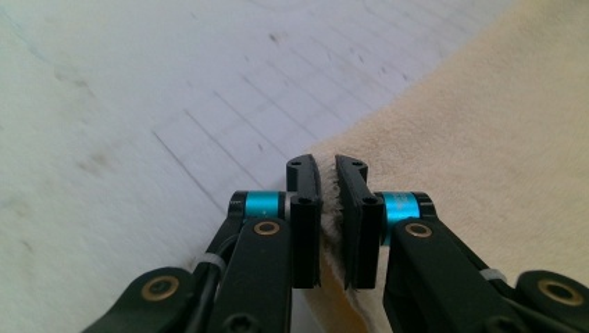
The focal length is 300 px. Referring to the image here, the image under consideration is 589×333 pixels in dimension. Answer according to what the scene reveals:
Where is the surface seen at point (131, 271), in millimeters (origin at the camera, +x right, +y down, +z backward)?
(-62, 40, -114)

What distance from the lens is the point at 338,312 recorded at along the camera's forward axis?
0.294 feet

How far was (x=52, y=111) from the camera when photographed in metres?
0.15

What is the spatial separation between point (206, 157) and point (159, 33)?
101 millimetres

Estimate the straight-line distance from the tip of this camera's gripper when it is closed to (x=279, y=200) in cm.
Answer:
3.1

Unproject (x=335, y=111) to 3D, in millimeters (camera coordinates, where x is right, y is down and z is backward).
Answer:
(22, -30, -167)

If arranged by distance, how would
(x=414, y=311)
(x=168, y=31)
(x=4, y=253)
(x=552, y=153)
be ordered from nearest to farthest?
(x=414, y=311)
(x=4, y=253)
(x=552, y=153)
(x=168, y=31)

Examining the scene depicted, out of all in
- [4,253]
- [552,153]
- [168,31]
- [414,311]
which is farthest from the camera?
[168,31]

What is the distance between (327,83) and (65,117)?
5.45 inches

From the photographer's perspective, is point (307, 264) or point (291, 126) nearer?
point (307, 264)

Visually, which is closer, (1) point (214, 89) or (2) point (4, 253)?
(2) point (4, 253)

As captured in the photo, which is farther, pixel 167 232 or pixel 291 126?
pixel 291 126

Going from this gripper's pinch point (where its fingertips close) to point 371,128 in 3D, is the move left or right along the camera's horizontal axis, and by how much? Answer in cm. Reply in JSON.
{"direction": "right", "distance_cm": 3.0}

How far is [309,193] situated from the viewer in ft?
0.28

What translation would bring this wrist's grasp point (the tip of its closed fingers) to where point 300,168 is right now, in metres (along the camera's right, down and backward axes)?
(-0.008, -0.007, 0.015)

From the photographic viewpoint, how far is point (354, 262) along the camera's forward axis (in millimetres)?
81

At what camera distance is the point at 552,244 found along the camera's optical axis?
116 mm

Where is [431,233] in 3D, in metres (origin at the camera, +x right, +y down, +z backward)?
(0.031, 0.015, -0.068)

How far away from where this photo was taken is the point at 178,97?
6.38 inches

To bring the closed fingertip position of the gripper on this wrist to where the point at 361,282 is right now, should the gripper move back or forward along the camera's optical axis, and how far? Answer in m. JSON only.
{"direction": "back", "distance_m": 0.033}

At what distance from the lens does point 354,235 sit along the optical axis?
0.08 metres

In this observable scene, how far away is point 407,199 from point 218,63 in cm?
14.2

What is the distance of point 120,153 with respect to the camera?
0.461 feet

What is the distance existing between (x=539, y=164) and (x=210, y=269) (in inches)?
6.75

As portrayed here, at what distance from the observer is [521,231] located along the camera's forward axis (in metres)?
0.12

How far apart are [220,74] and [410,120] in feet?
0.36

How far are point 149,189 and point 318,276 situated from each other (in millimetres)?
89
